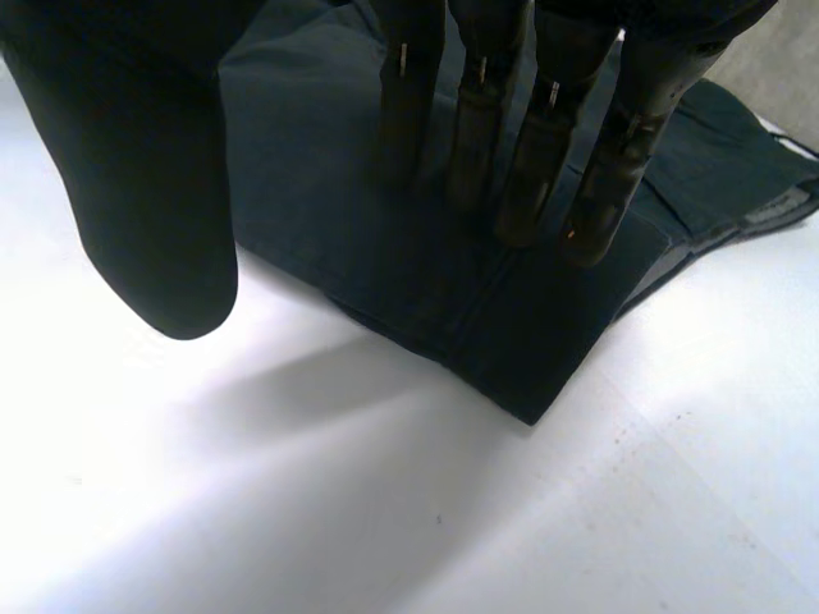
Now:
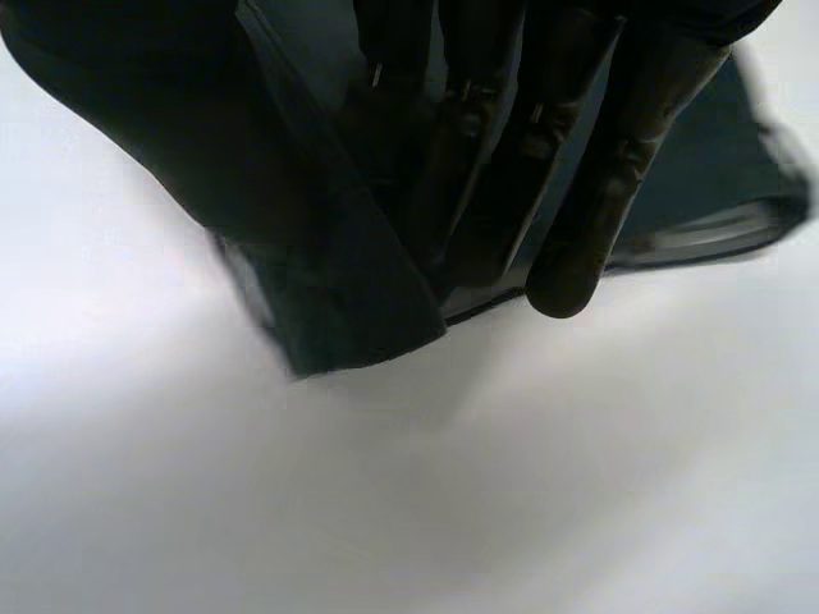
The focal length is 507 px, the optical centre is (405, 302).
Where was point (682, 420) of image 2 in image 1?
[745, 550]
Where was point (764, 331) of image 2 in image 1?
[784, 424]
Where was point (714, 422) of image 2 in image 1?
[780, 545]
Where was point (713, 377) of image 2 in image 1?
[756, 489]
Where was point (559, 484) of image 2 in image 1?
out of view
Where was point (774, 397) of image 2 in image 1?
out of view
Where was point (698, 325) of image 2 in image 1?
[717, 432]
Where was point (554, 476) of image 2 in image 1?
out of view
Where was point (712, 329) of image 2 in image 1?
[732, 433]
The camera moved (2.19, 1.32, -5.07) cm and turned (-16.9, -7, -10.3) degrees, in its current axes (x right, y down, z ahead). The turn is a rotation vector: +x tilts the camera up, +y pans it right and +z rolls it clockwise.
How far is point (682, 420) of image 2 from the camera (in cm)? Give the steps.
Match in image 1: (745, 550)
Lens distortion: small
Corrected for the turn = (745, 550) rotated by (16.9, 7, 10.3) degrees = (760, 455)
Shift in x = 760 − 682 = 78 px
Pixels from centre = 760 − 405 = 355 px
Depth = (focal length × move right − pixels from centre × move ahead) ÷ shift = (507 × 2.19 − 355 × (-5.07)) ÷ 78 = (1110.33 − (-1799.85)) ÷ 78 = 2910.18 ÷ 78 = 37.3 cm
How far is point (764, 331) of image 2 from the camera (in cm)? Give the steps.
Match in image 1: (784, 424)
Lens distortion: small
Corrected for the turn = (784, 424) rotated by (16.9, 7, 10.3) degrees = (851, 352)
Shift in x = 851 − 764 = 87 px
Pixels from centre = 851 − 405 = 446 px
Depth = (focal length × move right − pixels from centre × move ahead) ÷ shift = (507 × 2.19 − 446 × (-5.07)) ÷ 87 = (1110.33 − (-2261.22)) ÷ 87 = 3371.55 ÷ 87 = 38.8 cm
